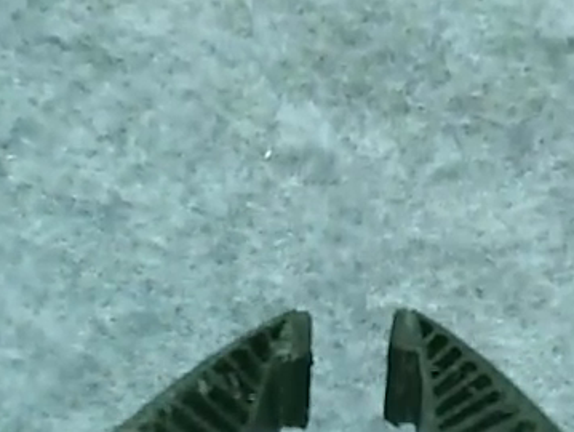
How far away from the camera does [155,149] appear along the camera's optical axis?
146 mm

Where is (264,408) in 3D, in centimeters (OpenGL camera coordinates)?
(-0.3, -2.7, -10.2)

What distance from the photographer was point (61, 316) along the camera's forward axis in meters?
0.144

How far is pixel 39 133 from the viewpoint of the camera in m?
0.148

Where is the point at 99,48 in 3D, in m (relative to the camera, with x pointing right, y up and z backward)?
(-0.037, 0.034, -0.150)

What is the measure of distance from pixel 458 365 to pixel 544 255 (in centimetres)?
4.1

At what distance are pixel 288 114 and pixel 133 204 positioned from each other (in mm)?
35

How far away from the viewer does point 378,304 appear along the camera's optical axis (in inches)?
5.47

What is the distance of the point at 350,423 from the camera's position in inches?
5.36

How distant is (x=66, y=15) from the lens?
0.495 feet

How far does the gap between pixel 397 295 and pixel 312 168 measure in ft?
0.099

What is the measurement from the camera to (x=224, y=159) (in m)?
0.145

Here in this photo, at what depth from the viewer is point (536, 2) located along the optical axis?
144mm

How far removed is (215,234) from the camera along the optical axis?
0.144 metres

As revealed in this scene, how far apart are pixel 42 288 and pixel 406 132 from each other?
7.7cm

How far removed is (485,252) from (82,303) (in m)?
0.078

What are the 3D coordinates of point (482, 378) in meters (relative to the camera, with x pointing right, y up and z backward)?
(0.029, -0.024, -0.106)

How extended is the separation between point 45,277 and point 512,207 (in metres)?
0.092
